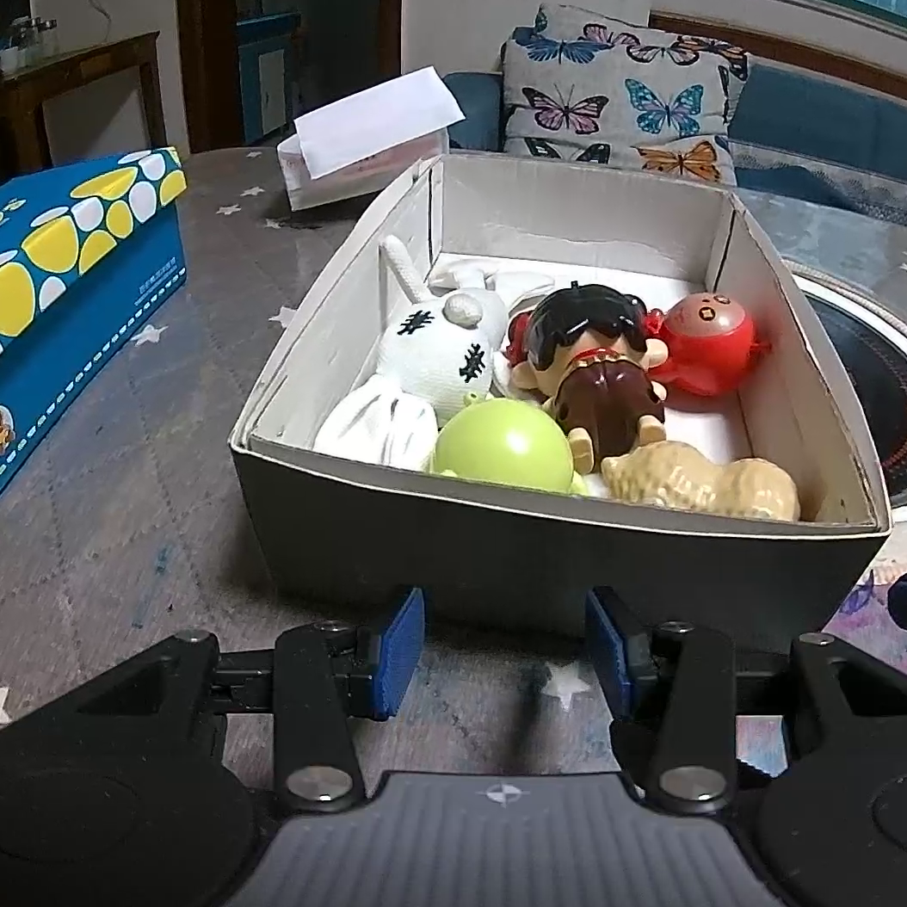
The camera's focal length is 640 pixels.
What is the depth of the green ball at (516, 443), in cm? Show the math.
Physical size ≈ 4.5 cm
Endpoints: (439, 432), (571, 451)
Size in pixels = √((571 − 439)² + (451 − 432)²) = 133 px
Distance from the camera = focal length × physical size / size in pixels = 640 × 4.5 / 133 = 21.7 cm
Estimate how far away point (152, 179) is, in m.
0.314
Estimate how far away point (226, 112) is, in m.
2.163
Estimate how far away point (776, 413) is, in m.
0.256
